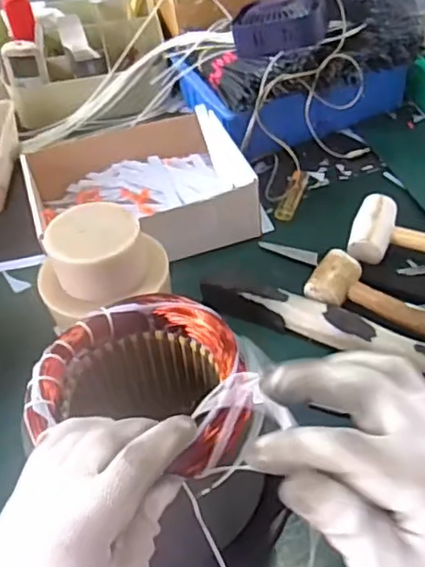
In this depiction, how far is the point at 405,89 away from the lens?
888mm

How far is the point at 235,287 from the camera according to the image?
631mm

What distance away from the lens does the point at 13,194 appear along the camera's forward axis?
83.9 cm

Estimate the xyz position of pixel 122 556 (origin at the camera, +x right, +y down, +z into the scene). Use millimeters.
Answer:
(-45, 141, 317)

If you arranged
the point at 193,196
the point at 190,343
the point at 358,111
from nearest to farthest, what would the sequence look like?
the point at 190,343
the point at 193,196
the point at 358,111

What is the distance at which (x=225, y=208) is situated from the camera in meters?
0.689

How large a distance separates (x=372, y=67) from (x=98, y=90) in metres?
0.387

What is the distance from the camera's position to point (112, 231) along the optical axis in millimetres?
539

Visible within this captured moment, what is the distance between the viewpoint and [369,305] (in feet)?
2.006

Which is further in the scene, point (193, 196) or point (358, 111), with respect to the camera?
point (358, 111)

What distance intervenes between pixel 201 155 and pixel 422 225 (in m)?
0.301

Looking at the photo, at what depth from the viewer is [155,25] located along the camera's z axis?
3.096 ft

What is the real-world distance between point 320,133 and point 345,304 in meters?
0.351

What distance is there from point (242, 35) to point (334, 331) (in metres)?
0.426

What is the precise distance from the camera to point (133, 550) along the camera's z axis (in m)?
0.322

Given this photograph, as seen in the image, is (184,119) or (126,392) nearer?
(126,392)

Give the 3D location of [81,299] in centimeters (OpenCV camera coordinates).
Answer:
(-11.0, 1.4, 54.2)

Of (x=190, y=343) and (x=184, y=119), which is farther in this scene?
(x=184, y=119)

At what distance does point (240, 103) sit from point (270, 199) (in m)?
0.125

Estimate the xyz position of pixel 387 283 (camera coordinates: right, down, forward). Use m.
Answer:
(0.194, 0.001, 0.655)

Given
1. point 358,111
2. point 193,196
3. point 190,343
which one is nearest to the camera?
point 190,343

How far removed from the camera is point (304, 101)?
78.5 cm

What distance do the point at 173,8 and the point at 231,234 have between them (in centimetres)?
39.9
